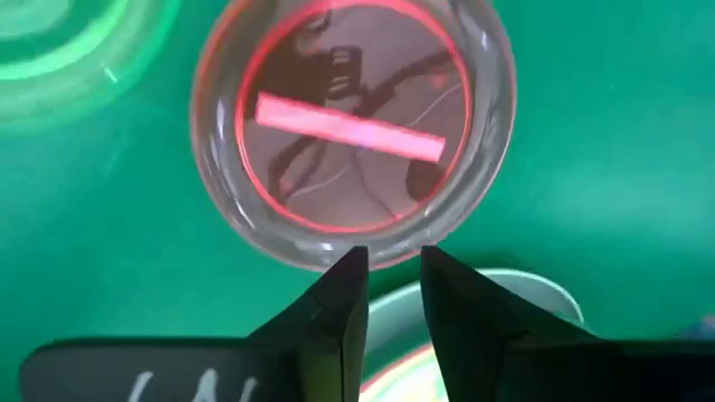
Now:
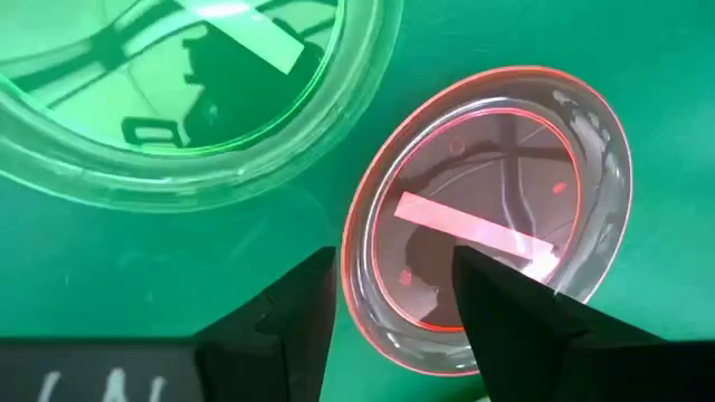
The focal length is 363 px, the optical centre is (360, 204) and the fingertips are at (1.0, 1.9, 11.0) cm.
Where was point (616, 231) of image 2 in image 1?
[502, 123]
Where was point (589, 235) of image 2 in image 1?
[477, 125]
